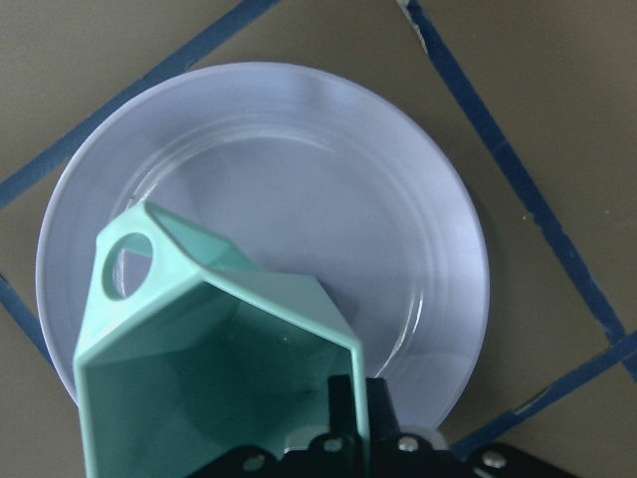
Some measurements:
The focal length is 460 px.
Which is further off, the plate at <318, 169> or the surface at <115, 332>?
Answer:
The plate at <318, 169>
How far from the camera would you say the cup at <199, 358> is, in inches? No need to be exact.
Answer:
9 in
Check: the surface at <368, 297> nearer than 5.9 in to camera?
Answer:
No
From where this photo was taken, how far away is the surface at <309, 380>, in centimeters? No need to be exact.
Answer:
24 cm
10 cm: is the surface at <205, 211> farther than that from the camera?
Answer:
Yes
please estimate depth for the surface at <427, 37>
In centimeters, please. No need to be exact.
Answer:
22 cm
